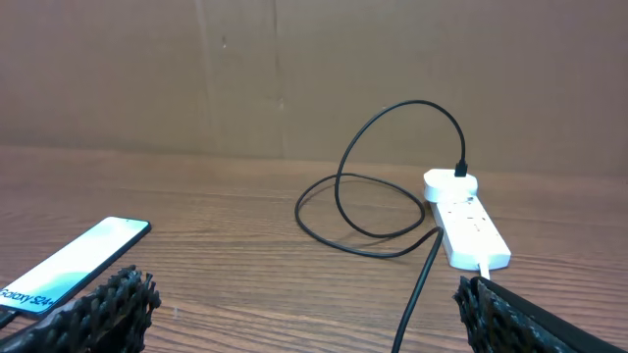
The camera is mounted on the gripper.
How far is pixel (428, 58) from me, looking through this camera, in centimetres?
53.1
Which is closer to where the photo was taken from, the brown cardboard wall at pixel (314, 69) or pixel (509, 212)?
pixel (509, 212)
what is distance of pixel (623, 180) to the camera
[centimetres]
53.8
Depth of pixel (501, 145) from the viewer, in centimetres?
57.2
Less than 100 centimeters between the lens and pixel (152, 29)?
yes
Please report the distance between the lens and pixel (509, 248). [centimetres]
38.5
